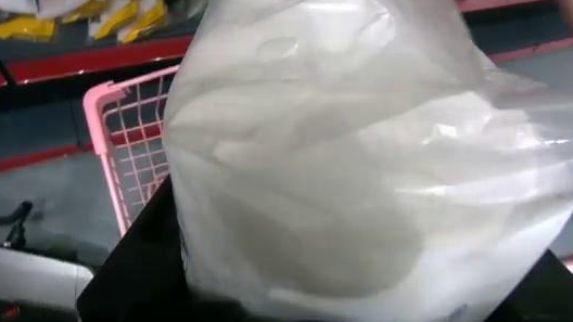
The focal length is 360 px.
How far does the point at 36,139 lie from the point of view of this shot (centimeters)? Answer in a sentence.
Answer: The camera is 93.3 cm from the point at 36,139.
Guess how far the point at 98,136 is from the lens. Answer in centimeters. Tell me briefly.
Answer: Estimated at 40.0 cm.
What's the depth to the point at 182,24 (centimeters)? Tell me briefly.
Answer: 63.4 cm or so.
What is the depth value of the point at 555,74 (centimeters)? Tell me briefly.
Answer: Around 164.6 cm.
Estimate the distance from the camera to the point at 20,145. Answer in centimeters. Answer in a sentence.
Answer: It's about 92.5 cm away.
The point at 55,201 is how far from the camera (centimeters)? Tell me briefly.
Answer: 97.3 cm or so.
Report the depth value at the point at 3,144. Answer in centimeters. Tell me briefly.
Answer: Roughly 91.7 cm.
